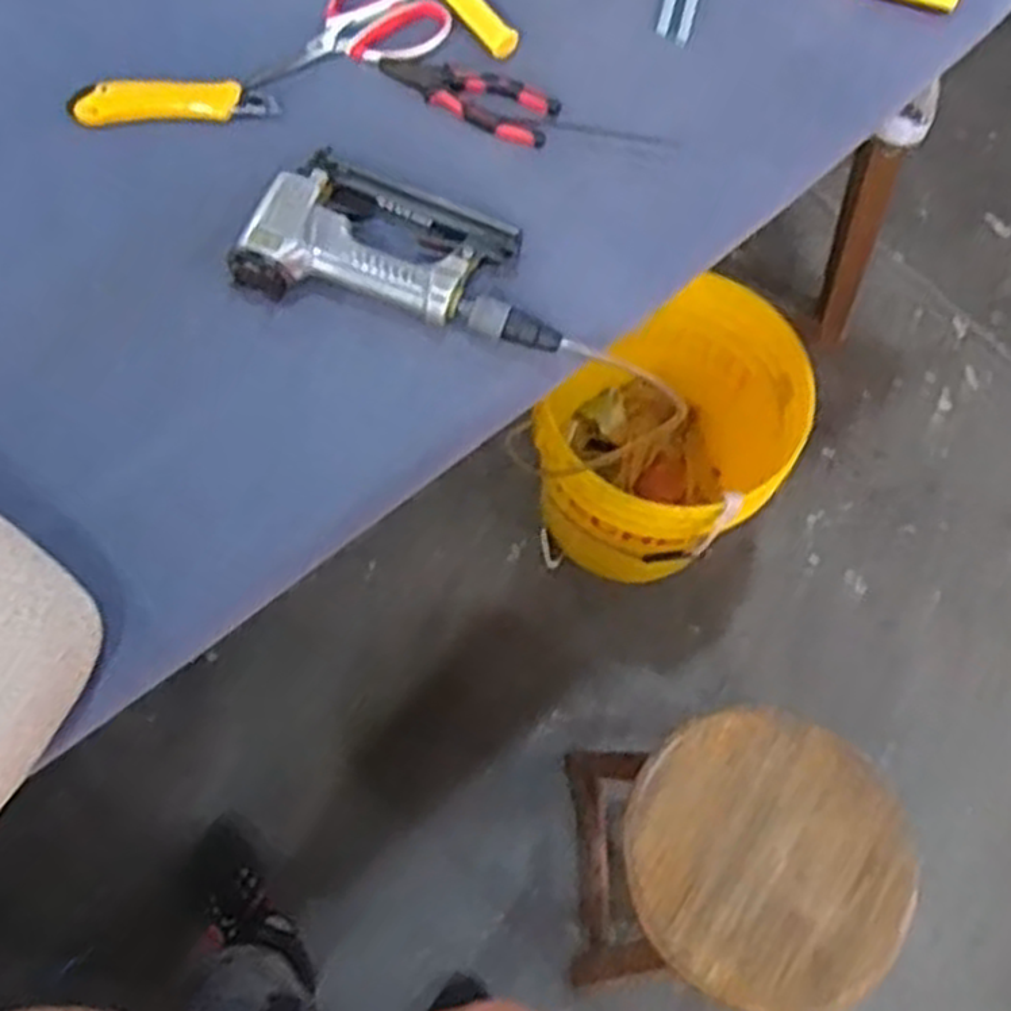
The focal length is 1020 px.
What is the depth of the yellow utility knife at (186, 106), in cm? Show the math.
Edge pixels: (67, 105), (273, 97)
True size across the line of sight ≈ 17.2 cm
Size in pixels = sqrt((273 - 67)^2 + (105 - 97)^2) = 206 px
Distance = focal length * true size / size in pixels = 1020 * 17.2 / 206 = 85.2 cm
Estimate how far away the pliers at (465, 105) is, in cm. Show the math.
Edge pixels: (380, 62), (544, 144)
True size across the line of sight ≈ 15.5 cm
Size in pixels = sqrt((544 - 380)^2 + (144 - 62)^2) = 183 px
Distance = focal length * true size / size in pixels = 1020 * 15.5 / 183 = 86.4 cm
